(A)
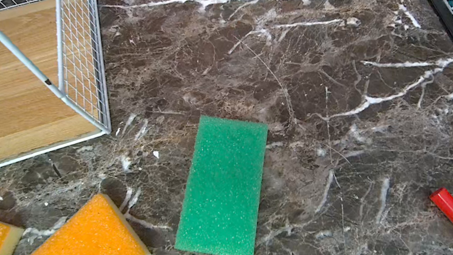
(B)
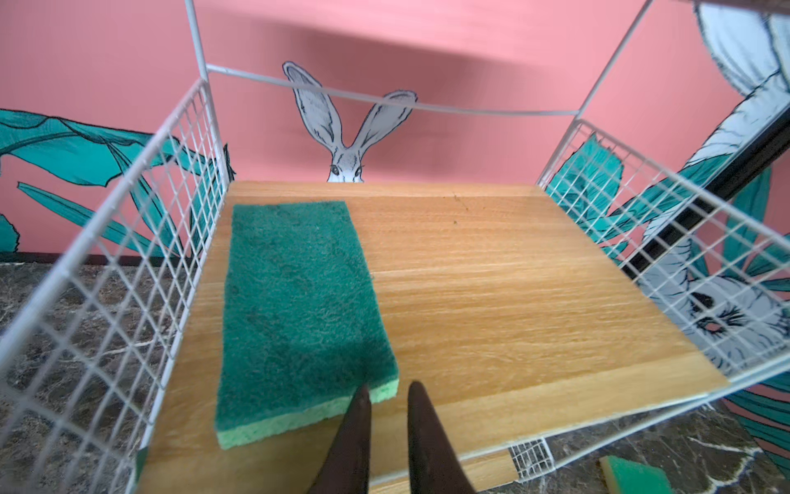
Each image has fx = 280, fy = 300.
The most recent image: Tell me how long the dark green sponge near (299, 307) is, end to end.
Around 11.7 centimetres.
